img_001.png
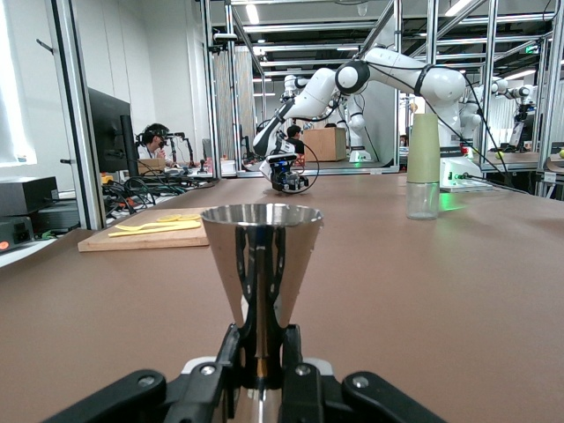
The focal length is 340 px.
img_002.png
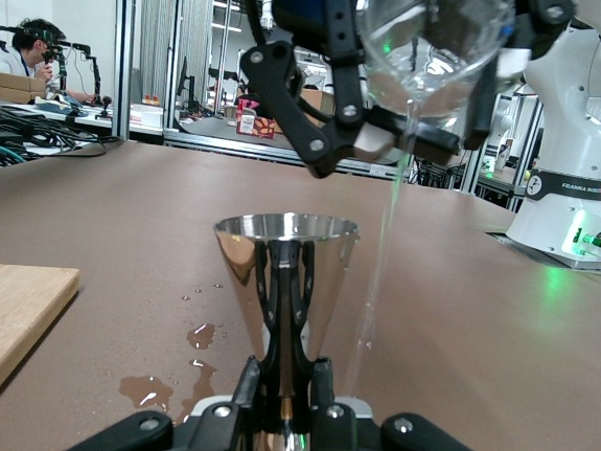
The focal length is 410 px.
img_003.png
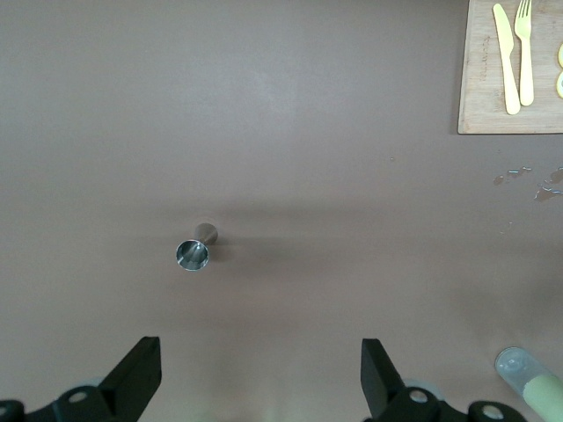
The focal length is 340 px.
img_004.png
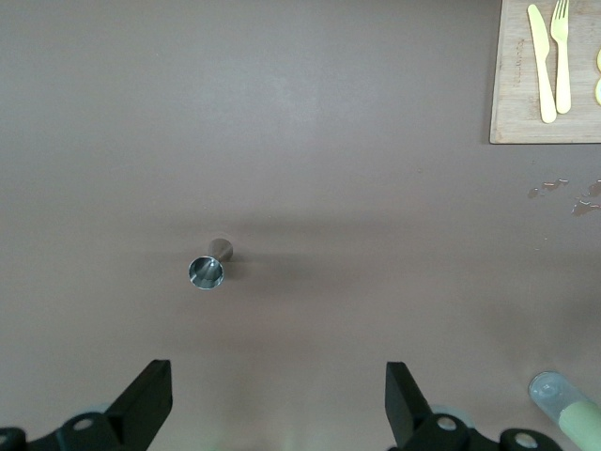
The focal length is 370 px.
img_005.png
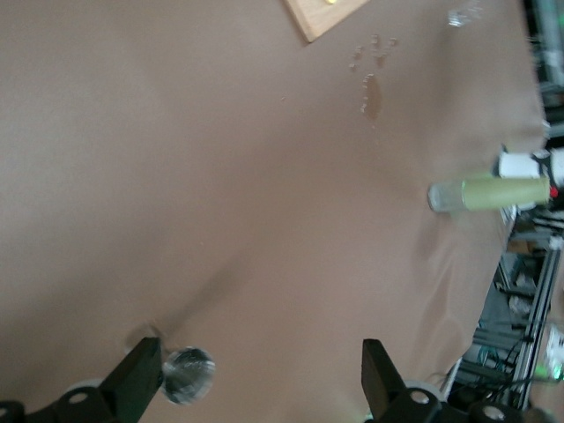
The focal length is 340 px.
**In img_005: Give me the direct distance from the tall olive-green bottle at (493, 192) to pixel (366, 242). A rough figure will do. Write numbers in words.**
Thirty-one centimetres.

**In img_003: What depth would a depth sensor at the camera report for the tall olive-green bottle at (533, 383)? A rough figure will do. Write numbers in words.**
Sixty-one centimetres.

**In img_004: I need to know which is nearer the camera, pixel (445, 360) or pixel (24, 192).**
Pixel (24, 192).

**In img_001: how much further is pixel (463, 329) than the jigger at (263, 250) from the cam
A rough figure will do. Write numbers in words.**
Twenty centimetres.

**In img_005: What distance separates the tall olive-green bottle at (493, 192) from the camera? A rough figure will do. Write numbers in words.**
Seventy-two centimetres.

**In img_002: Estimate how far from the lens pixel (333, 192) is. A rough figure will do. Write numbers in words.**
One hundred two centimetres.

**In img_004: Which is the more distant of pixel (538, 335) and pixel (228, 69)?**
Pixel (538, 335).

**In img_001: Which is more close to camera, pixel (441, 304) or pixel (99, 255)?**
Pixel (441, 304).

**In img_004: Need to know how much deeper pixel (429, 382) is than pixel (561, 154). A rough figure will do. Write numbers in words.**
Ten centimetres.

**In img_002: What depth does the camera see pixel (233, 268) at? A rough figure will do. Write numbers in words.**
Twelve centimetres.

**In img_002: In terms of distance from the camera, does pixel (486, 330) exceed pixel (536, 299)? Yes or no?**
No.

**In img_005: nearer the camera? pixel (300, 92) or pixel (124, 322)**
Pixel (124, 322).

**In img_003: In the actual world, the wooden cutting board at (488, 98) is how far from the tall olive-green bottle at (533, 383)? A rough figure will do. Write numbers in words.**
Fifty-one centimetres.

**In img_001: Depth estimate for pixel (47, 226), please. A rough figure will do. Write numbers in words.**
Seventy-nine centimetres.

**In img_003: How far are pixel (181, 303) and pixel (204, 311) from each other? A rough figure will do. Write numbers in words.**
Five centimetres.

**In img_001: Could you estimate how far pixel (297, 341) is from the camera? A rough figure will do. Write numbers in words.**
Fourteen centimetres.

